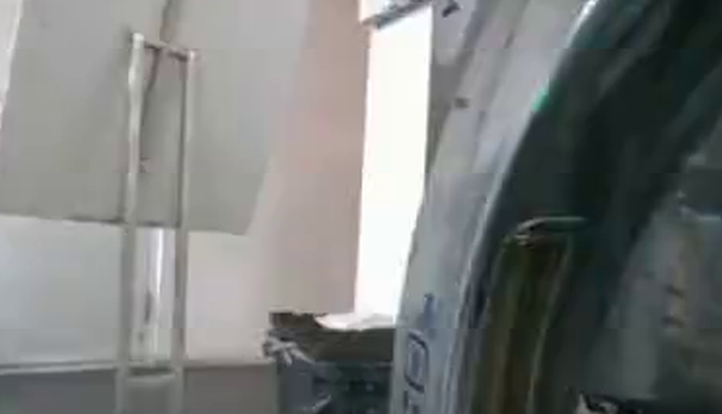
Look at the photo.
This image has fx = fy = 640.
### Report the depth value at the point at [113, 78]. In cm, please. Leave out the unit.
129.4

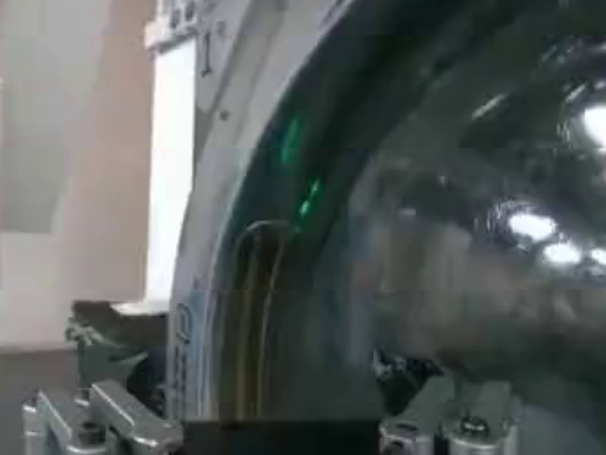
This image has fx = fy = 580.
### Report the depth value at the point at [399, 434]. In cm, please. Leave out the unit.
14.7

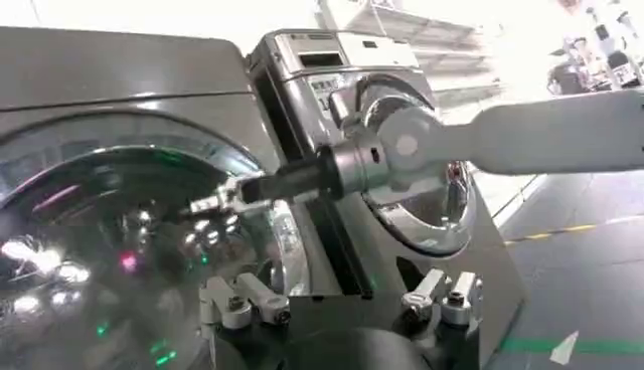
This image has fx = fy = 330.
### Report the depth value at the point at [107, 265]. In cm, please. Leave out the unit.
49.5

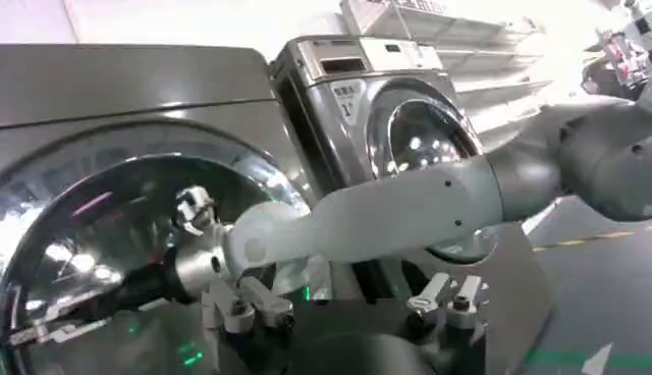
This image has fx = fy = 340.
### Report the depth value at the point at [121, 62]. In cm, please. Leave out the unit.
60.0

